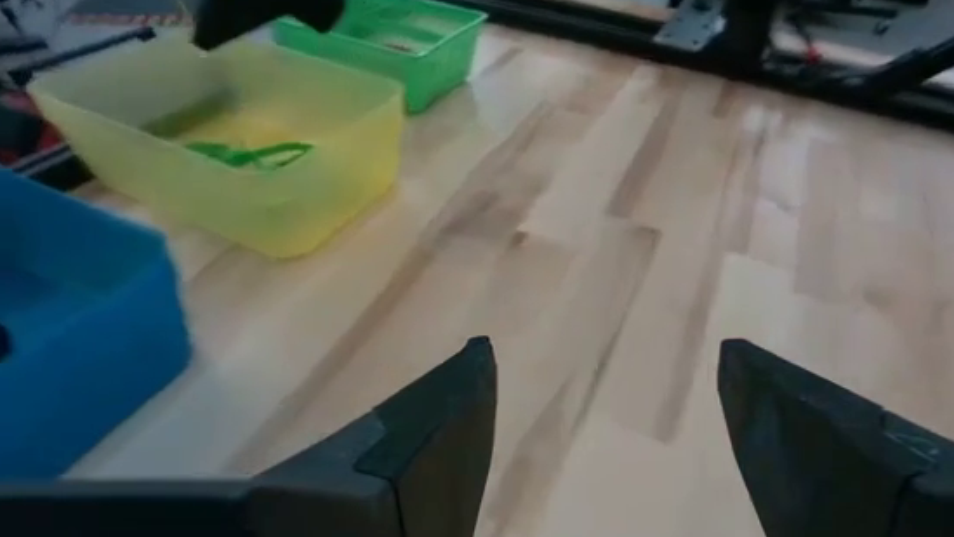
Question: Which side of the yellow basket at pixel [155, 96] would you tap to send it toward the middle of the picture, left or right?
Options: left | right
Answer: left

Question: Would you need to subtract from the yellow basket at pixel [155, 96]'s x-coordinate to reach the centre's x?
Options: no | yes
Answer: no

